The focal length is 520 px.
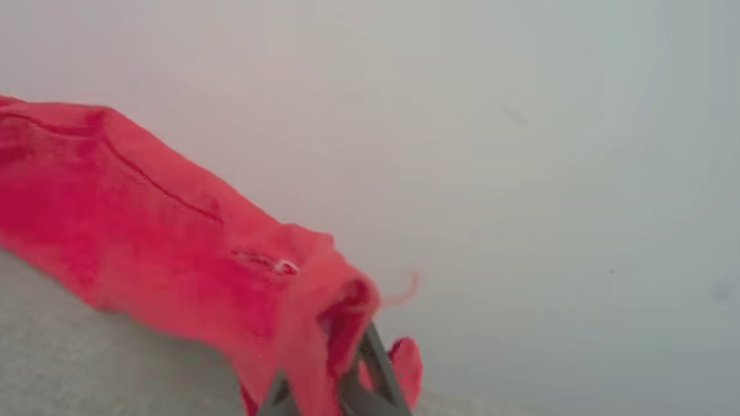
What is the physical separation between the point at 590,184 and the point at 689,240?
2.65 inches

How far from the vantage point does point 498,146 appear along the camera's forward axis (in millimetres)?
296

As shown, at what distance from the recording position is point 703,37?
0.796 ft

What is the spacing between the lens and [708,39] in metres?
0.24

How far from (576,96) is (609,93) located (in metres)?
0.01

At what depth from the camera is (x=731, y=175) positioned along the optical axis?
276 mm

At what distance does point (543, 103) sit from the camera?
276 millimetres

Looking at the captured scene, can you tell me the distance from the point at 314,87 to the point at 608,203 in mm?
176

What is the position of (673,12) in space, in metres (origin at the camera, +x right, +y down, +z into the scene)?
(0.128, -0.082, 0.239)

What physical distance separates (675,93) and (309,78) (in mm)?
181

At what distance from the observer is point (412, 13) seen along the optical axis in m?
0.26

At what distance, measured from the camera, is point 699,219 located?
0.29m

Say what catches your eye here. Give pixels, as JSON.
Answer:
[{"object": "garment", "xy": [101, 192]}]

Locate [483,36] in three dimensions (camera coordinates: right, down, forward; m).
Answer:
(0.053, -0.080, 0.263)

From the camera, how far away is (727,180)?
10.96 inches
